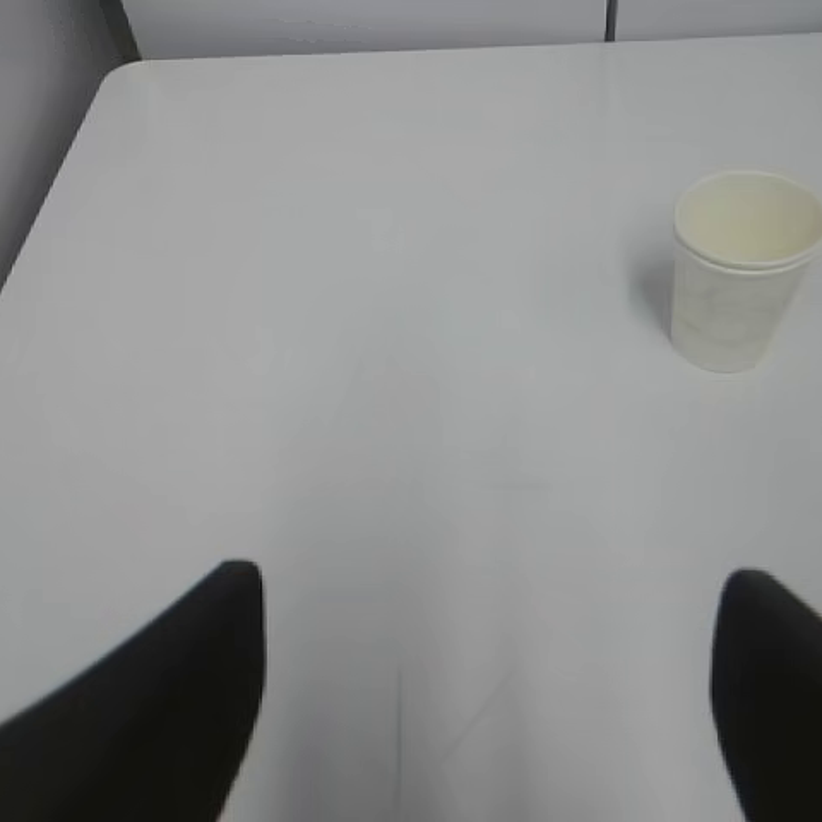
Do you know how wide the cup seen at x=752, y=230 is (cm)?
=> 6.3 cm
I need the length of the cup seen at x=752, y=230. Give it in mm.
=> 101 mm
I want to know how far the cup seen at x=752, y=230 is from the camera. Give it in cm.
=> 45.1 cm
